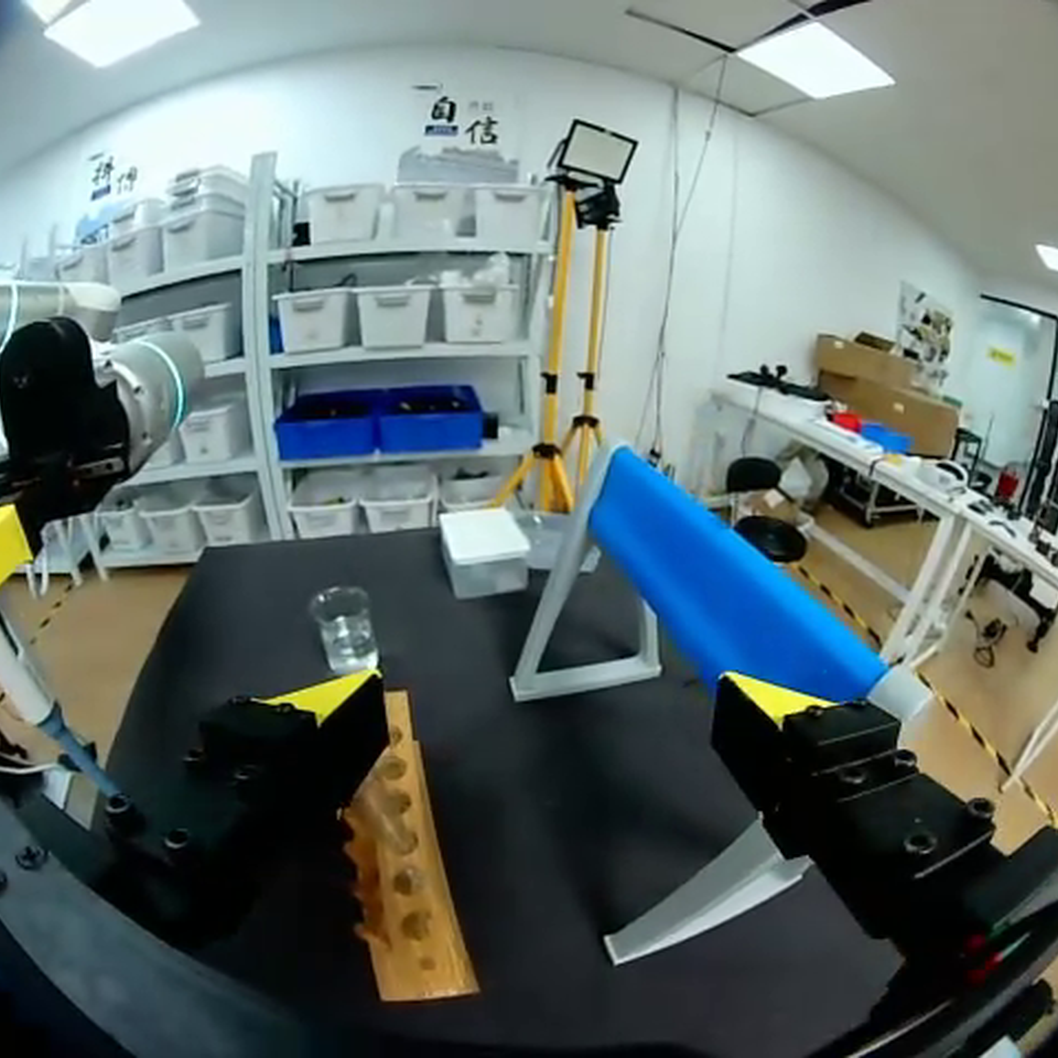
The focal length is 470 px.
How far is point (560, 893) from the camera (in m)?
0.265
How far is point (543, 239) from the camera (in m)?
1.666
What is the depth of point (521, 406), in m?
2.338
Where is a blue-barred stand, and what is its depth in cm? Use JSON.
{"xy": [721, 583], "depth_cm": 22.5}
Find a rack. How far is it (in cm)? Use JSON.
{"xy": [408, 871], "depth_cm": 20.8}
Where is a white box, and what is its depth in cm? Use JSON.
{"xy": [483, 554], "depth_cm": 59.1}
